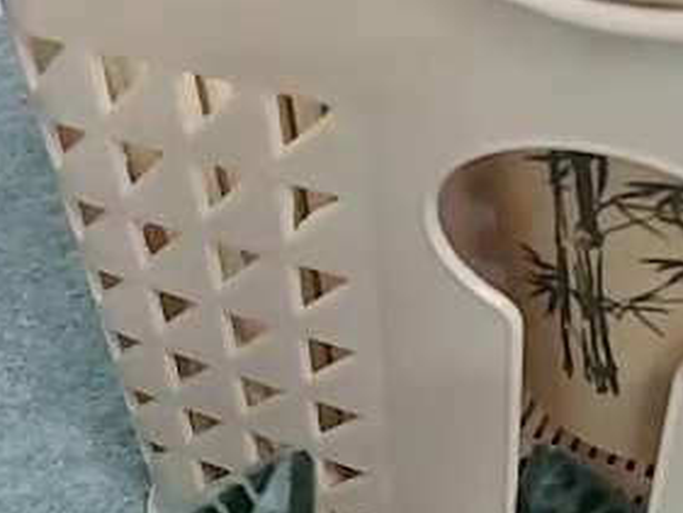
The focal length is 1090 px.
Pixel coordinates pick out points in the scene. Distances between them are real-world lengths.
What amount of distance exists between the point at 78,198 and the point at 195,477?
7.1 cm

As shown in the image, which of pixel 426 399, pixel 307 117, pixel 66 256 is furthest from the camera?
pixel 66 256

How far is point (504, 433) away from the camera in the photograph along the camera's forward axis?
175 millimetres

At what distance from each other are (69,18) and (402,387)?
3.07 inches

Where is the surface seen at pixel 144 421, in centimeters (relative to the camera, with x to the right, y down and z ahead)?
(-4.1, 3.5, 23.1)

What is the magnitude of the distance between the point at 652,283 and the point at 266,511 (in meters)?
0.063

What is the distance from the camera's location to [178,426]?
0.737 feet

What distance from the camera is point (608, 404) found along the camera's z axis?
0.169 m

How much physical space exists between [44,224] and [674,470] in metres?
0.249

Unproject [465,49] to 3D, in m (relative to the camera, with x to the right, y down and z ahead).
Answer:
(0.015, -0.025, 0.134)

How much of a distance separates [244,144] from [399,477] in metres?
0.070

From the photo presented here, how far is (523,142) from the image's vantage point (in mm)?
138

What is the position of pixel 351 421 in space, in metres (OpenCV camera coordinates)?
(0.002, 0.029, 0.194)

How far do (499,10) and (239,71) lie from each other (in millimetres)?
43

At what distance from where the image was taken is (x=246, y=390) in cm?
20.6

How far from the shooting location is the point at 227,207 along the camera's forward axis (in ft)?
0.575

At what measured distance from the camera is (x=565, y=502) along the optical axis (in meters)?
0.119

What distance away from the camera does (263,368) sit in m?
0.197

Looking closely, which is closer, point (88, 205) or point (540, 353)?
point (540, 353)

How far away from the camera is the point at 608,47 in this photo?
0.404 feet

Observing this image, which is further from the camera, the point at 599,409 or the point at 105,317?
the point at 105,317

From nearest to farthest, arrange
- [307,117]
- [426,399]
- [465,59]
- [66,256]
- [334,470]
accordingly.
[465,59] < [307,117] < [426,399] < [334,470] < [66,256]

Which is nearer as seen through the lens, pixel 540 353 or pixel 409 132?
pixel 409 132
